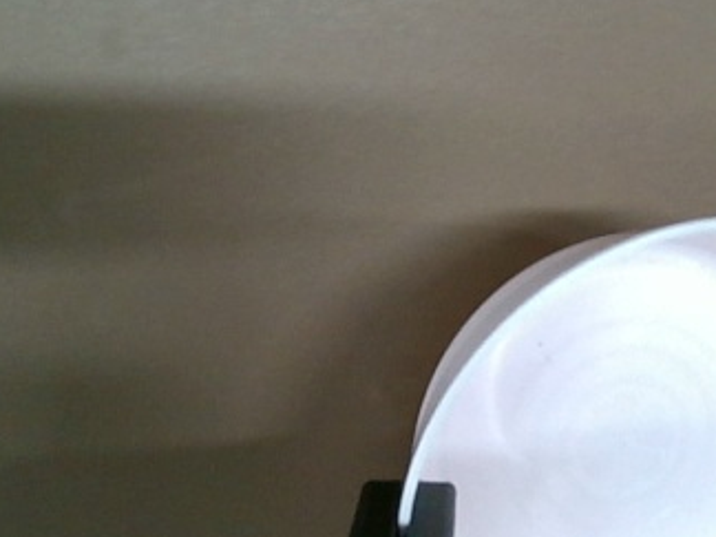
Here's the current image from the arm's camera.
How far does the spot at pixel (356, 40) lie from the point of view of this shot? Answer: 17.3 cm.
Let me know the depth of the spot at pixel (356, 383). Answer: 19.4 cm.
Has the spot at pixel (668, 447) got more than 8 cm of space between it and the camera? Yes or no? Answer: Yes.
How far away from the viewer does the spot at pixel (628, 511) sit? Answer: 19.2 cm.
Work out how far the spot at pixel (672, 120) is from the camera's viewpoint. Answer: 19.2 cm.
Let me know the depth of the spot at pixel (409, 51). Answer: 17.6 cm.
